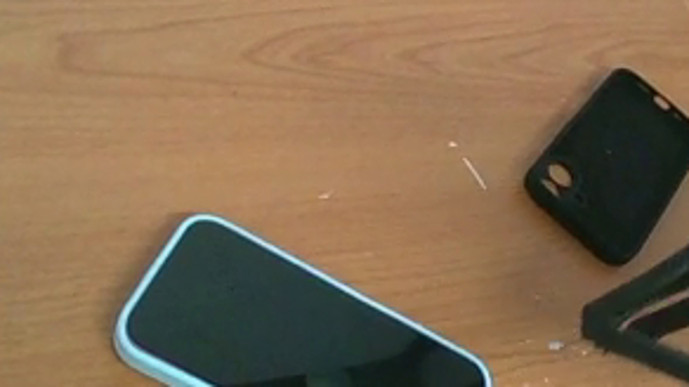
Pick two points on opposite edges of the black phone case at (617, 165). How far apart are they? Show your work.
Actual size ≈ 7.7 cm
Opposite edges: (566, 123), (666, 206)
Size in pixels = √((666 − 566)² + (206 − 123)²) = 130 px
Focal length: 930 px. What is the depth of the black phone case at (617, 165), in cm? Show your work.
Depth = focal length × actual size / size in pixels = 930 × 7.7 / 130 = 55.1 cm
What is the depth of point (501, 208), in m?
0.492
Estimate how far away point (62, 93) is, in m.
0.405
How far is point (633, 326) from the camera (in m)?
0.392
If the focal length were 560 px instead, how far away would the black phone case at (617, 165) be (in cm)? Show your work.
Depth = focal length × actual size / size in pixels = 560 × 7.7 / 130 = 33.2 cm
